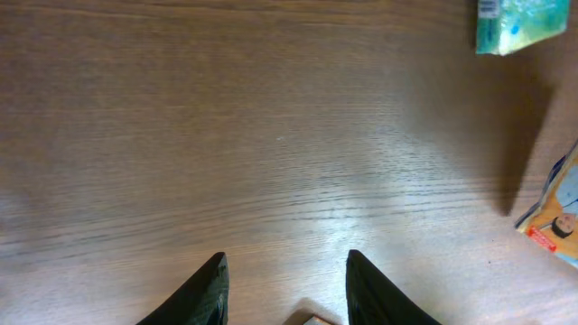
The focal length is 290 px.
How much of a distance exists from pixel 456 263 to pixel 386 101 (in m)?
0.248

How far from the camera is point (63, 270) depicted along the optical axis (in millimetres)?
226

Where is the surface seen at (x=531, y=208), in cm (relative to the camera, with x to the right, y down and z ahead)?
(26.0, 4.8, 31.2)

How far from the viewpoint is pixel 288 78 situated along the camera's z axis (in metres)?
0.202

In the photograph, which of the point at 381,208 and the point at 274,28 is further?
the point at 381,208

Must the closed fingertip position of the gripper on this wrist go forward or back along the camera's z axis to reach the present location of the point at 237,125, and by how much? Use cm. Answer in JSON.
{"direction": "forward", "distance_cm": 11.3}

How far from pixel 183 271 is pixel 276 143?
0.465ft

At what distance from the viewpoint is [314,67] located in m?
0.204

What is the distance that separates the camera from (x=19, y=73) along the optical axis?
0.163 meters

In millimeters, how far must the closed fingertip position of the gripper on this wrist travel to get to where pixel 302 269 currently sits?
210

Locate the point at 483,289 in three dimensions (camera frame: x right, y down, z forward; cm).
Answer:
(26.8, 17.5, 40.2)

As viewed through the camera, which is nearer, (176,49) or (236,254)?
(176,49)

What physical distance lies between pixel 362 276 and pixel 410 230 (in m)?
0.259

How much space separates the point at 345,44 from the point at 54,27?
0.172m

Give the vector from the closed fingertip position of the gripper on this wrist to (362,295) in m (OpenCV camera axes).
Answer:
(0.020, 0.000, -0.020)

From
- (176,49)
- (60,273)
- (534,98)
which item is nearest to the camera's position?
(176,49)

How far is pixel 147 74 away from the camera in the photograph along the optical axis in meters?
0.180

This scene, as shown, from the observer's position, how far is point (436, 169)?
27.6 centimetres

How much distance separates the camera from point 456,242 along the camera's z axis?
13.25 inches

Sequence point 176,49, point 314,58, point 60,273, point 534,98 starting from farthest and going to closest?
point 534,98 > point 60,273 > point 314,58 > point 176,49

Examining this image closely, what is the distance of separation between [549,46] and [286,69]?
0.229 m

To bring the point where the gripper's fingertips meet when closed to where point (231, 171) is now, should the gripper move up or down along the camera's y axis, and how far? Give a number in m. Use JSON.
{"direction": "up", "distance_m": 0.028}

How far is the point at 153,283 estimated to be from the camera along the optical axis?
253 millimetres

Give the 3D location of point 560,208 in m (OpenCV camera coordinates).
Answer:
(0.253, 0.042, 0.271)

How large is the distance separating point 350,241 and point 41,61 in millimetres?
273

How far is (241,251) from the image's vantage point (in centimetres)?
26.2

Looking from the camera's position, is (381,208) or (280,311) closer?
(381,208)
